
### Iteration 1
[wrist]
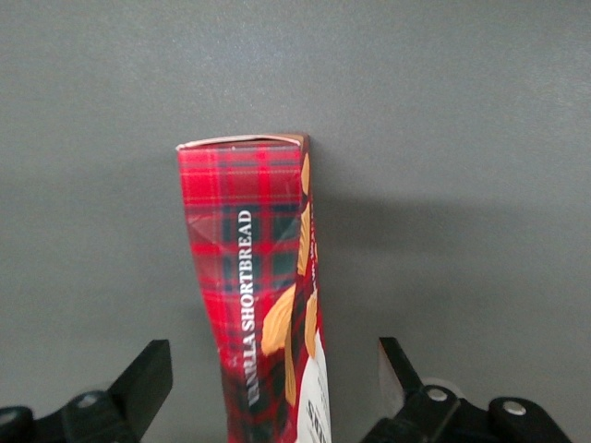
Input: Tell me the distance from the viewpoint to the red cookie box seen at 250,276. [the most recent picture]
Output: 0.108m.

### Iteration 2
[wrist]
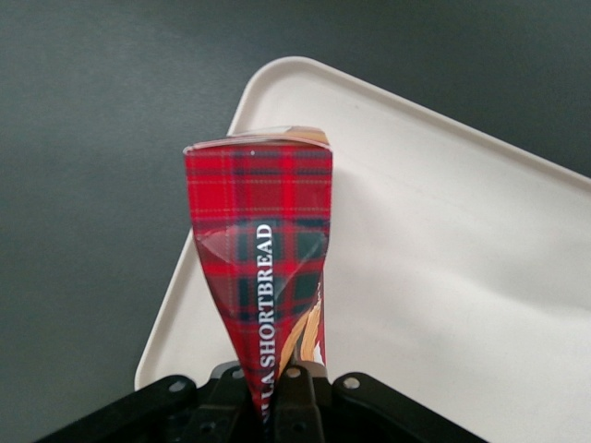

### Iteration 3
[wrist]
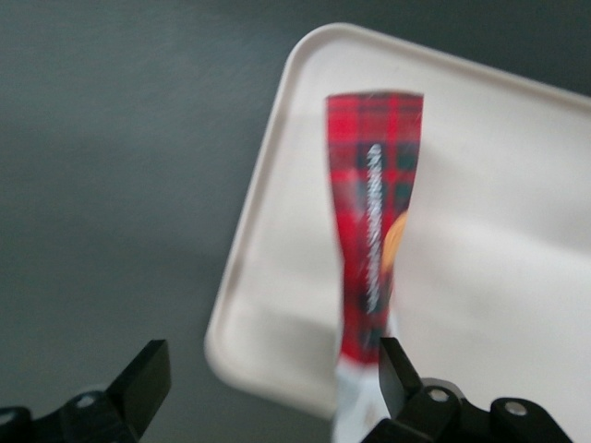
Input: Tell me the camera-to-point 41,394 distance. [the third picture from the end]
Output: 0.251m.
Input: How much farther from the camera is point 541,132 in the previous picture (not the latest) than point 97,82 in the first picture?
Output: 0.041m.
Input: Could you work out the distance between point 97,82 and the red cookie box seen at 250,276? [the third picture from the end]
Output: 0.169m.
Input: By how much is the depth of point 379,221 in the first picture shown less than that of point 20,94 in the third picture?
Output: 0.042m.
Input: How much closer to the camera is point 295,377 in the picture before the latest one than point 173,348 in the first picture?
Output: 0.128m.
